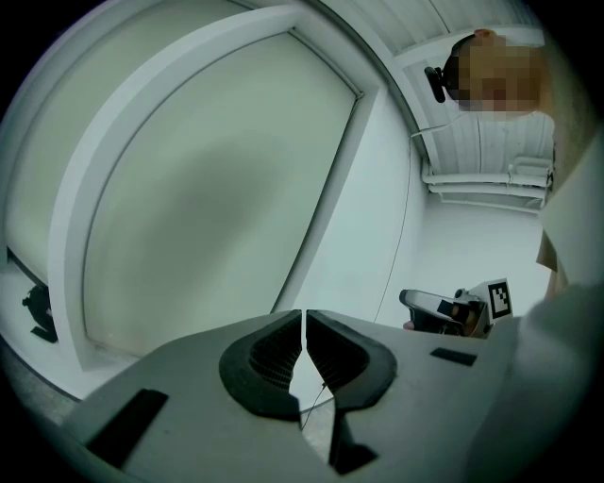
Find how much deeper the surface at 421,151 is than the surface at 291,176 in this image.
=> 25.4 inches
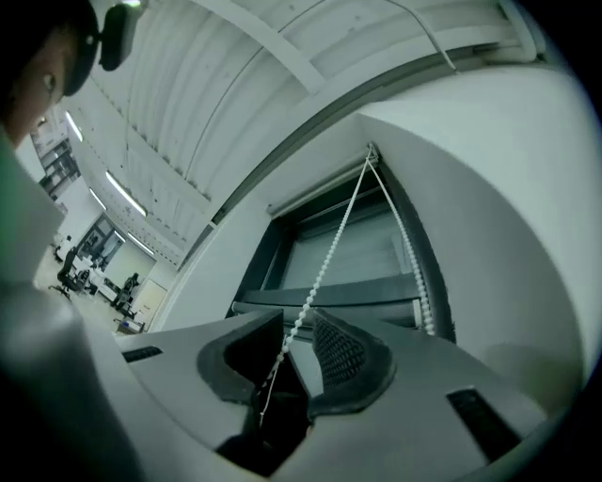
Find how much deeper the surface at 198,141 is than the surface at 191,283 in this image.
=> 19.8 inches
